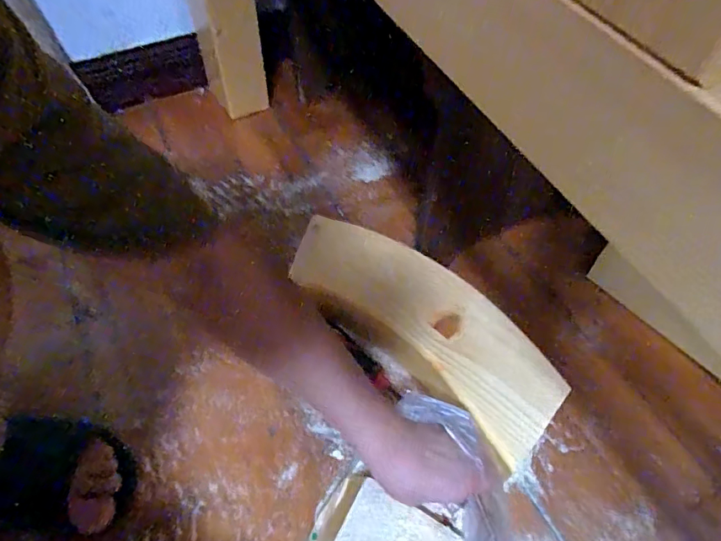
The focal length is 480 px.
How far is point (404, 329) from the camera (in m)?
0.505
